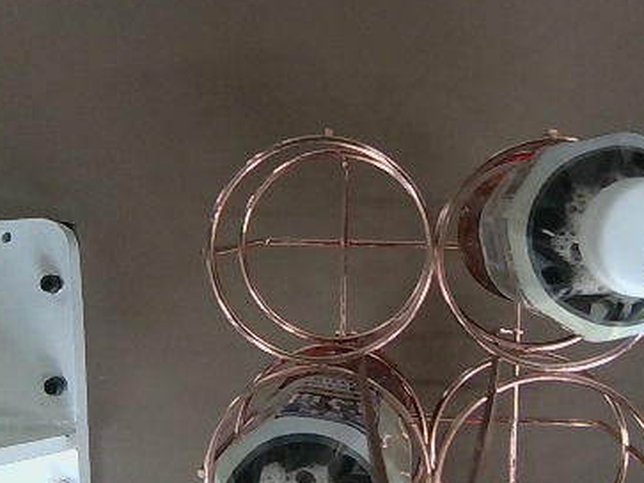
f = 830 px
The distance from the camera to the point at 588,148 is 261 millimeters.
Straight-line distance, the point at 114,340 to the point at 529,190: 306 millimeters.
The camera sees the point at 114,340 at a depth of 494 millimeters.
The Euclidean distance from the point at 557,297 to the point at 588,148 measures 48 millimeters.
